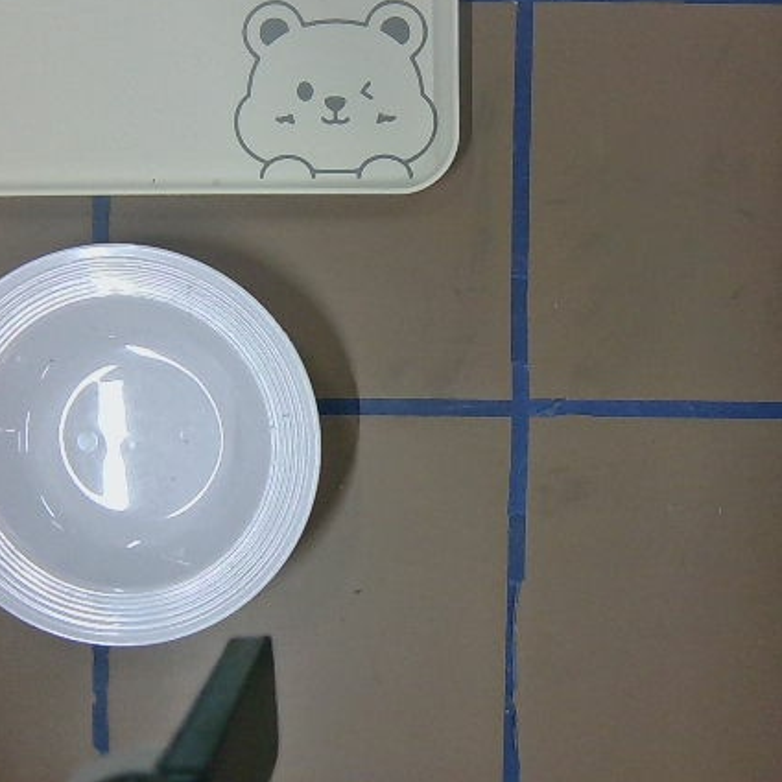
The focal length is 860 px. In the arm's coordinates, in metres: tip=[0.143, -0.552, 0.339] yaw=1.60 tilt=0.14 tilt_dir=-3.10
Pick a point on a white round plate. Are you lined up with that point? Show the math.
White round plate: pixel (120, 423)
Spot straight below the gripper: (492, 455)
Error right in the picture ≈ -0.216 m
Error up in the picture ≈ 0.024 m
Picture right, in the arm's axes = (cos(yaw), sin(yaw)) = (cos(1.60), sin(1.60)) = (-0.029, 1.000)
Picture up, in the arm's axes = (-sin(yaw), cos(yaw)) = (-1.000, -0.029)
Move = error right × picture right + error up × picture up = -0.216 × (-0.029, 1.000) + 0.024 × (-1.000, -0.029) = (-0.018, -0.217) m
Target = tip + move = (0.143, -0.552) + (-0.018, -0.217) = (0.125, -0.769) m
Length of the move = √((-0.018)² + (-0.217)²) = 0.218 m
Lined up (within 0.02 m)? 0.218 ≥ 0.02, so no
